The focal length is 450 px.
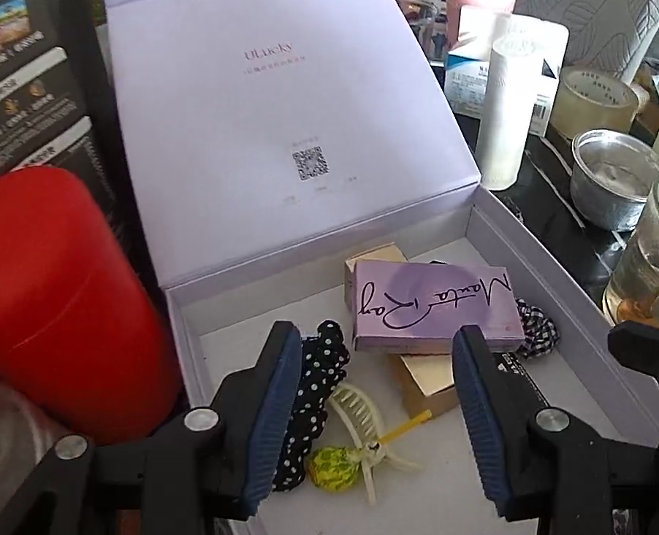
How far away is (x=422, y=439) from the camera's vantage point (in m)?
0.243

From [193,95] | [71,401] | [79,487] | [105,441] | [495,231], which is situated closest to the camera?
[79,487]

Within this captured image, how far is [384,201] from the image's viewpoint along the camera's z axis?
0.917ft

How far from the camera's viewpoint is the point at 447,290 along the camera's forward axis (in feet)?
0.765

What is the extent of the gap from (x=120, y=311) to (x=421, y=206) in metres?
0.194

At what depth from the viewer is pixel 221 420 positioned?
0.270 ft

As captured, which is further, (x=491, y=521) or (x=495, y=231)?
(x=495, y=231)

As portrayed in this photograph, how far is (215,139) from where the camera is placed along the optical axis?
0.269 metres

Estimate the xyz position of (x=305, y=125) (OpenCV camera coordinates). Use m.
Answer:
(-0.017, -0.091, 0.278)

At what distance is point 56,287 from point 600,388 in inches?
11.54

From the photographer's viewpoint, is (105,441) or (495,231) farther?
(495,231)

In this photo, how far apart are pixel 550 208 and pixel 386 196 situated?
0.171m

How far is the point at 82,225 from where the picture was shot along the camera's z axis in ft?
0.581

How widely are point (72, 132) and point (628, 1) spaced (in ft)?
2.168

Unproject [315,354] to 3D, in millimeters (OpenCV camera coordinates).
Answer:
(-8, 47, 238)

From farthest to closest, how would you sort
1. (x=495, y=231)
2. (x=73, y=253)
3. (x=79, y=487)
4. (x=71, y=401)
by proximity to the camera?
(x=495, y=231), (x=71, y=401), (x=73, y=253), (x=79, y=487)

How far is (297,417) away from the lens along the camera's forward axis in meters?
0.224

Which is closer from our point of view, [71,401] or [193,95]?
[71,401]

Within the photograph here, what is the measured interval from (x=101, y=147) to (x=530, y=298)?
11.96 inches

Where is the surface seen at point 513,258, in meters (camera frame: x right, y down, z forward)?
(0.123, -0.005, 0.285)

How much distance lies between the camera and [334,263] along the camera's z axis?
0.295m

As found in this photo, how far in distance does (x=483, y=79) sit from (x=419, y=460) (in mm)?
357

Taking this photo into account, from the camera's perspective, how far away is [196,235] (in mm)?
261
